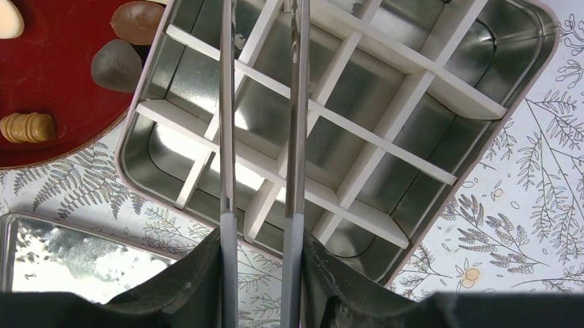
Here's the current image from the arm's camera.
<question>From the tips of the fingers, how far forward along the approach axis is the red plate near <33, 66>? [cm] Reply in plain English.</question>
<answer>In the pointing direction, the distance still to close between the jaws and the red plate near <33, 66> is 13.3 centimeters.</answer>
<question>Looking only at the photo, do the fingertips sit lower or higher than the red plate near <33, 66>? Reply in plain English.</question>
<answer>The fingertips are lower in the photo.</answer>
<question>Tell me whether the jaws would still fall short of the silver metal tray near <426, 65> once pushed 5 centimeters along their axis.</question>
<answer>Yes</answer>
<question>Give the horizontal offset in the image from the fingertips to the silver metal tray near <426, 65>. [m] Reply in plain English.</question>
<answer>The TCP must translate sideways to align with the silver metal tray near <426, 65>, by 0.085 meters to the right.</answer>
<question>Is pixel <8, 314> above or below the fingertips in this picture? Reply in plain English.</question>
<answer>Pixel <8, 314> appears below the fingertips in the picture.</answer>
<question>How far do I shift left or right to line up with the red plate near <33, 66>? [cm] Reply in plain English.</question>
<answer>For the fingers to line up with the red plate near <33, 66>, the hand should shift 15.7 centimeters to the left.</answer>
